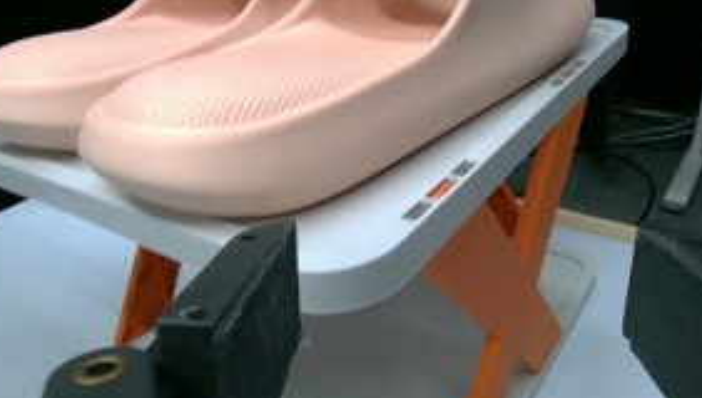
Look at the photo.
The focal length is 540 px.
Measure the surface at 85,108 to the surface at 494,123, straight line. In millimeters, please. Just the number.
143
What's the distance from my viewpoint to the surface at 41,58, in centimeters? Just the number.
20.8
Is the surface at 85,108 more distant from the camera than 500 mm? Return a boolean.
false
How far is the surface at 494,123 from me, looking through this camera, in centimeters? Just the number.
19.2
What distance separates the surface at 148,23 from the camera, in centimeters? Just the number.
28.2
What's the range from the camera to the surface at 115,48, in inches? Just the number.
8.8
